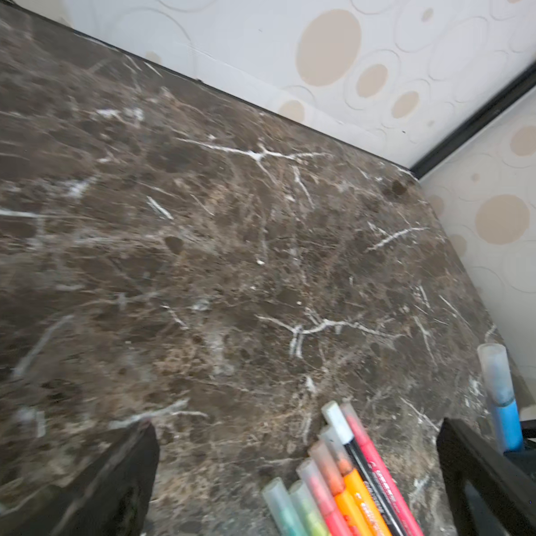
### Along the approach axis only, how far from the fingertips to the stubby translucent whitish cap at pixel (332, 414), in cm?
Counting only the direction the gripper points, the stubby translucent whitish cap at pixel (332, 414) is ahead of the jaw tips by 11.8 cm.

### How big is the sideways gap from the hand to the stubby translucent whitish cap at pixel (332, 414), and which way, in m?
To line the gripper up with the stubby translucent whitish cap at pixel (332, 414), it needs to move 0.031 m to the right.

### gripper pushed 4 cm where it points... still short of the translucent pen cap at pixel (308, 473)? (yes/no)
yes

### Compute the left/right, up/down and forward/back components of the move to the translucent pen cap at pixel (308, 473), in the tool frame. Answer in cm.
In gripper coordinates, the offset from the fingertips to the translucent pen cap at pixel (308, 473) is 0.9 cm to the right, 14.6 cm down and 7.6 cm forward.

